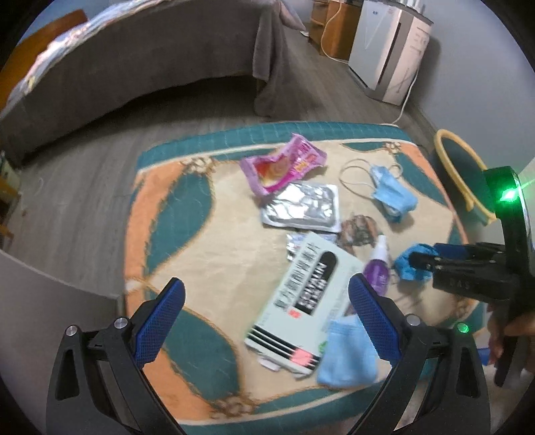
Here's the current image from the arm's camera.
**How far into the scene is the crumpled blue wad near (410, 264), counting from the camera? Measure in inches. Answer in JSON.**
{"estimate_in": 7.7}

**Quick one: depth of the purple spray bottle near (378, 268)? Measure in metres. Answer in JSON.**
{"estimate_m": 0.197}

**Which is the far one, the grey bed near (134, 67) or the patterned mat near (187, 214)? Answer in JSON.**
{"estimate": "grey bed"}

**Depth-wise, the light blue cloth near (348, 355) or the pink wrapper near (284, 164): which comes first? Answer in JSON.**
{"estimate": "light blue cloth"}

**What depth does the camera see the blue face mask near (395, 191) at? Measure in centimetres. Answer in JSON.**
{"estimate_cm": 23.9}

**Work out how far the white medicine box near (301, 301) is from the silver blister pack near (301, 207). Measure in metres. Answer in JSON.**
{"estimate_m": 0.110}

